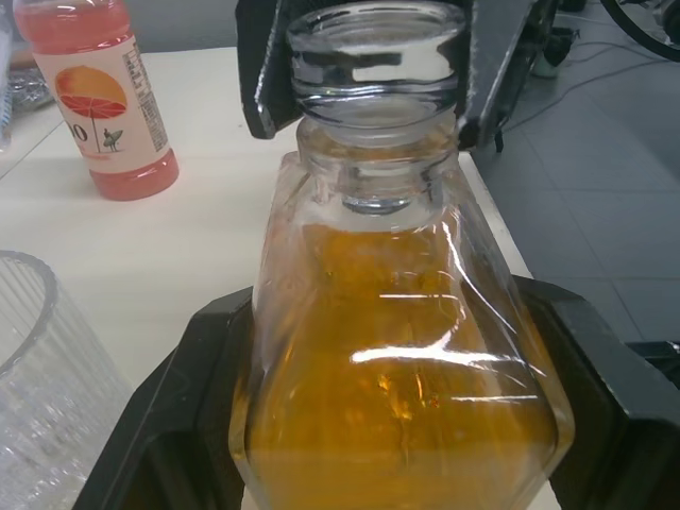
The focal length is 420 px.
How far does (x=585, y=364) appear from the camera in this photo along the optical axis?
6.2 centimetres

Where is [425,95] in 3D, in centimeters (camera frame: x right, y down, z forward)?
(1.3, -2.4, 6.2)

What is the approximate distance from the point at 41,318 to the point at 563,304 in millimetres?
120

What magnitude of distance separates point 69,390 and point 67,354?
0.01 metres

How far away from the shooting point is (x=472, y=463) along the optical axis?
61 millimetres

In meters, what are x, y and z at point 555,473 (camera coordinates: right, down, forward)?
(0.036, 0.037, 0.069)

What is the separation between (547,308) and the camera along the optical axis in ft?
0.24

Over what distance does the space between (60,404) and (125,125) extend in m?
0.23

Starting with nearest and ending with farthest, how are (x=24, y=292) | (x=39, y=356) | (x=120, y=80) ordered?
(x=39, y=356)
(x=24, y=292)
(x=120, y=80)

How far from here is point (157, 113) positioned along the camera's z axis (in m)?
0.30

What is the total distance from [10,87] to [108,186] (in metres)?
0.21

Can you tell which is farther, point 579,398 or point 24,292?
point 24,292

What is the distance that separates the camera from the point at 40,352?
0.10m

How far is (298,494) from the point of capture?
6.5cm

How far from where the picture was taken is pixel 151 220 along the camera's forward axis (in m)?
0.29

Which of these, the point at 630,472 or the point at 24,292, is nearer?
the point at 630,472

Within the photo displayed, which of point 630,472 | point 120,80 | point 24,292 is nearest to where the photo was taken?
point 630,472

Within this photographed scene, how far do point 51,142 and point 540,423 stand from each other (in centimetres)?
45.9

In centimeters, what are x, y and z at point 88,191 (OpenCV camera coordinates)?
(-19.6, -5.0, 32.2)

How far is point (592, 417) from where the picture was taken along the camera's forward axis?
6.0 centimetres

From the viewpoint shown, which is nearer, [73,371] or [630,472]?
[630,472]

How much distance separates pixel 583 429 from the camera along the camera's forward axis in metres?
0.06
